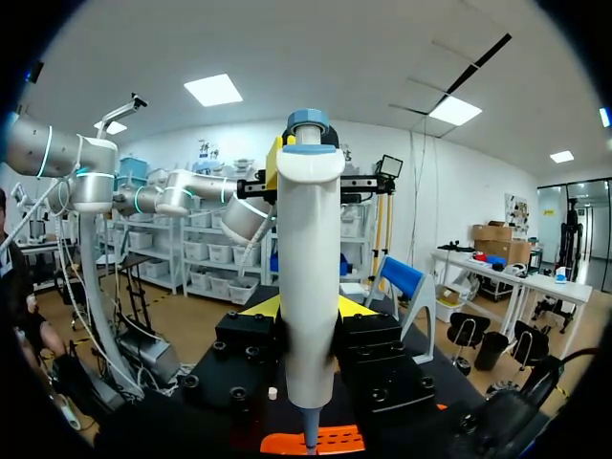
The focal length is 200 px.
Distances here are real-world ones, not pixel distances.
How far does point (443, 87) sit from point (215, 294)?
3.656 m

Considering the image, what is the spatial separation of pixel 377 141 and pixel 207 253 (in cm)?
286.5

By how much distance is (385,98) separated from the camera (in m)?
1.976

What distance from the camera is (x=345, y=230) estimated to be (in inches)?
84.56

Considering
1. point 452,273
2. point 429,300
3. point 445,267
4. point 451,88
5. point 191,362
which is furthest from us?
point 452,273

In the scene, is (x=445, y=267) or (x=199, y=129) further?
(x=199, y=129)

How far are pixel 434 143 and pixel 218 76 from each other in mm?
3259

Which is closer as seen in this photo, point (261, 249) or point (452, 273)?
point (261, 249)

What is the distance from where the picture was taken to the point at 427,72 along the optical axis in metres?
1.316

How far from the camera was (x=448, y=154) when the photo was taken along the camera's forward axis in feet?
8.840

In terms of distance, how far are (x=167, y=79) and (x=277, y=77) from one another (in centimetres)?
132.7

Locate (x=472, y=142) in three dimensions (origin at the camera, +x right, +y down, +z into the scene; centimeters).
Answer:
(283.1, -141.9, 244.1)

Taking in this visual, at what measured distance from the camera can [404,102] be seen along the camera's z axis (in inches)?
78.46

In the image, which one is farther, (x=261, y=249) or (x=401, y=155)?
(x=401, y=155)

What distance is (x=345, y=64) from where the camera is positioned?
1.493m

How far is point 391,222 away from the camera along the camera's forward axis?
8.174 feet

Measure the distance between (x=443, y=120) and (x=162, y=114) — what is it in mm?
4155

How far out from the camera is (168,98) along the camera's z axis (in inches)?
71.20

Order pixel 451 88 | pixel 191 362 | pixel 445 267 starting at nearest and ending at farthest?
pixel 191 362 → pixel 451 88 → pixel 445 267

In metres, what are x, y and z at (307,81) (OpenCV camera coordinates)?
(-0.032, -1.569, 1.837)

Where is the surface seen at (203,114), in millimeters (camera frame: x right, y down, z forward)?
(-1619, -1652, 2413)

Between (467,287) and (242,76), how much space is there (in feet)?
13.178

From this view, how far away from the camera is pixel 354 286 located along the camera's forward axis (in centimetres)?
95.3
